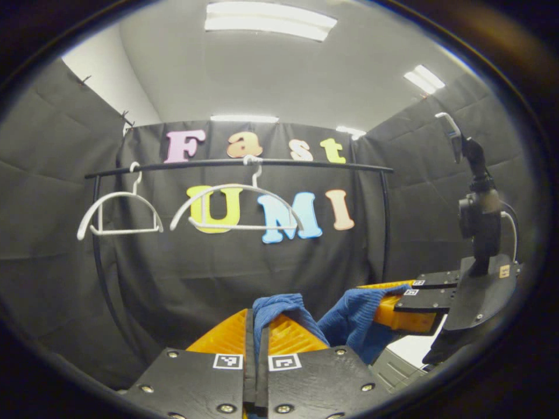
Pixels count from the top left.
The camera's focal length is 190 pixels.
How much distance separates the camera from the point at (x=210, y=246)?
94.4 cm
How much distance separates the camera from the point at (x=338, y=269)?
109.7 cm
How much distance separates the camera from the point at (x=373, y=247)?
106.7 cm
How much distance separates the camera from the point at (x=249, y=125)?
132.0 cm
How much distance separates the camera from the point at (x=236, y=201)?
109.4 cm
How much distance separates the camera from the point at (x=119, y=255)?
77.7 cm
